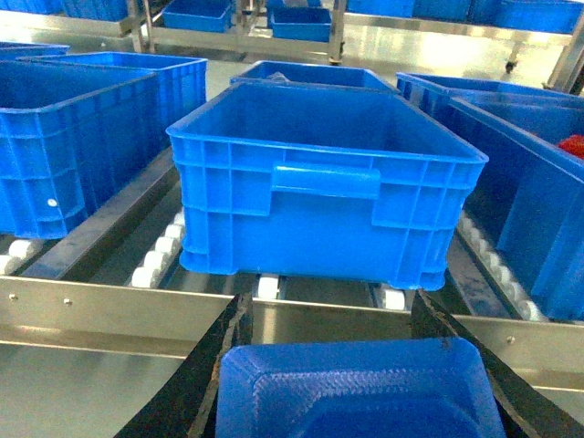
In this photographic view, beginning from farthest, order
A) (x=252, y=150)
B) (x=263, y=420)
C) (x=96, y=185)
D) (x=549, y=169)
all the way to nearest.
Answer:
(x=96, y=185) → (x=549, y=169) → (x=252, y=150) → (x=263, y=420)

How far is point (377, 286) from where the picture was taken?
1.449 ft

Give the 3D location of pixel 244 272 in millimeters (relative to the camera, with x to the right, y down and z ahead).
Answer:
(-65, 51, 432)

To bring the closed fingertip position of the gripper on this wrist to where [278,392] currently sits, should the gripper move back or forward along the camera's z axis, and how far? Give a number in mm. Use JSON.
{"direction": "back", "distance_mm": 39}

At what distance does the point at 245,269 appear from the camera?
0.427 meters

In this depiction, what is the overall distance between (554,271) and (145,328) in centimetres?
44.0

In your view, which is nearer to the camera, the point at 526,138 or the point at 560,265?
the point at 560,265

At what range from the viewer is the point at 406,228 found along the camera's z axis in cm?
38.2

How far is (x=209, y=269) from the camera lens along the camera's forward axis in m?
0.415

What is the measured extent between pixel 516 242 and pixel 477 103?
1.280ft

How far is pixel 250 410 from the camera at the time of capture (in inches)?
2.50

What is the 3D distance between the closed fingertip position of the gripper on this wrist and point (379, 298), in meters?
0.341

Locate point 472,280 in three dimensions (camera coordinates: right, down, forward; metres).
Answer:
(0.197, 0.060, 0.422)

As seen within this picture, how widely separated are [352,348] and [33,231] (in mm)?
516

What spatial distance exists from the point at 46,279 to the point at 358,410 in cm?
40.3

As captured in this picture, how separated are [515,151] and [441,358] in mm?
492

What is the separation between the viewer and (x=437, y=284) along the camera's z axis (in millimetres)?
420

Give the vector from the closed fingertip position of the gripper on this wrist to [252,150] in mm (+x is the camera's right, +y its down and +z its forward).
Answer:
(-53, -96, 246)

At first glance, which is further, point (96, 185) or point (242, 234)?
point (96, 185)

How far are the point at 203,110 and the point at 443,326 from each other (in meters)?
0.431

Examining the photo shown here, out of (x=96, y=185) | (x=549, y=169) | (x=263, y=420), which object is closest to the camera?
(x=263, y=420)

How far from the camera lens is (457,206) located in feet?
1.232

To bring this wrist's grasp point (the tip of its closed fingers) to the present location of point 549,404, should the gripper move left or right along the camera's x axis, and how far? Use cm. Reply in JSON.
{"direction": "right", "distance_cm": 3.3}

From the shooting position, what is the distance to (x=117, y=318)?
0.382 meters

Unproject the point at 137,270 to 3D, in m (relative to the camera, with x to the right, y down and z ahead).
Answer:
(-0.188, 0.049, 0.427)

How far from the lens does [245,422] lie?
6.6 centimetres
